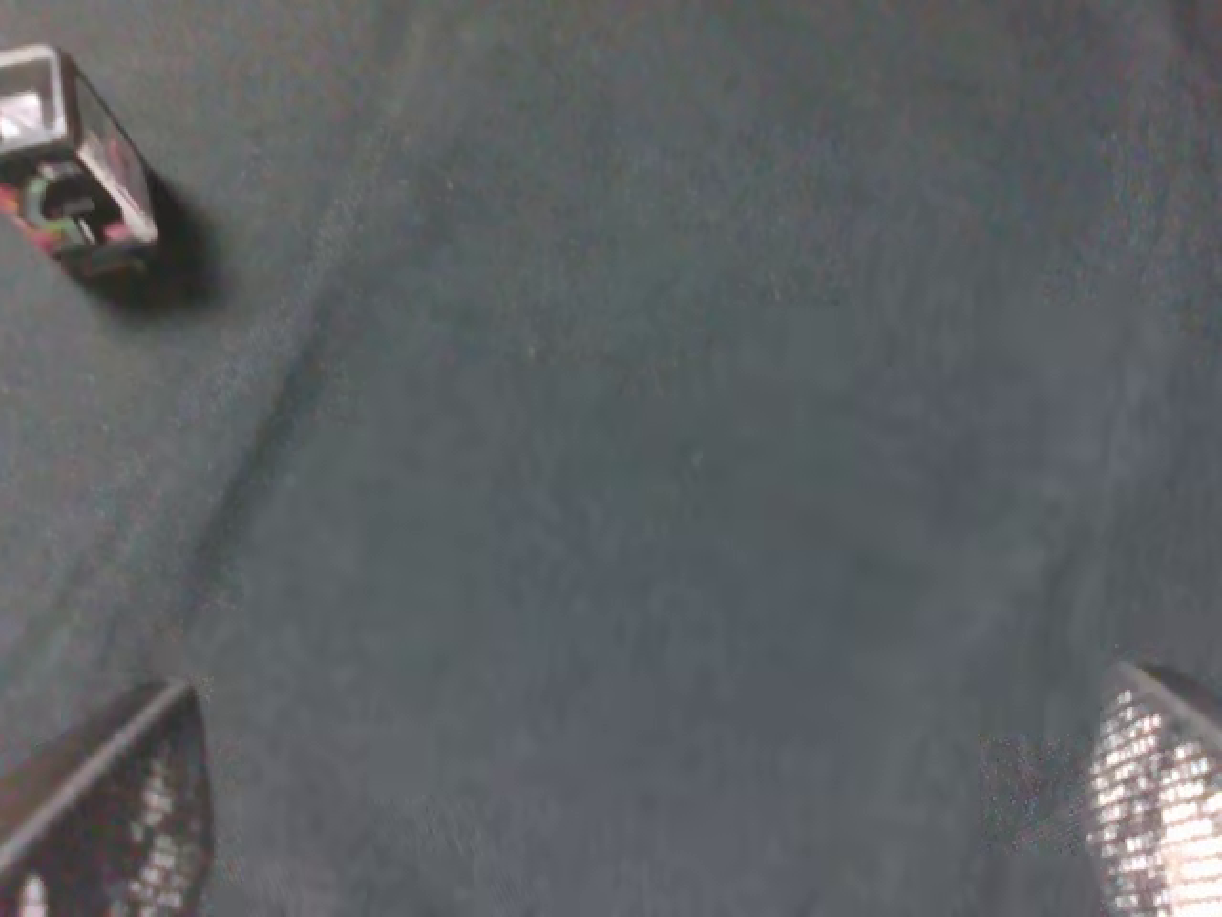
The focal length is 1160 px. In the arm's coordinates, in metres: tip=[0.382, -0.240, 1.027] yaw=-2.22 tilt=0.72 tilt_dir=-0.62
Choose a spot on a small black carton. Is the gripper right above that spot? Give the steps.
Small black carton: pixel (75, 170)
Spot straight below the gripper: (615, 818)
Offset right in the picture ≈ -0.182 m
Offset up in the picture ≈ 0.211 m
Picture right, in the arm's axes = (cos(yaw), sin(yaw)) = (cos(-2.22), sin(-2.22)) = (-0.605, -0.797)
Picture up, in the arm's axes = (-sin(yaw), cos(yaw)) = (0.797, -0.605)
Move = offset right * picture right + offset up * picture up = -0.182 * (-0.605, -0.797) + 0.211 * (0.797, -0.605) = (0.278, 0.017) m
Goal = tip + move = (0.382, -0.240) + (0.278, 0.017) = (0.660, -0.223) m
Distance to move = sqrt(0.278^2 + 0.017^2) = 0.279 m
Lined up (within 0.02 m)? 0.279 >= 0.02, so no
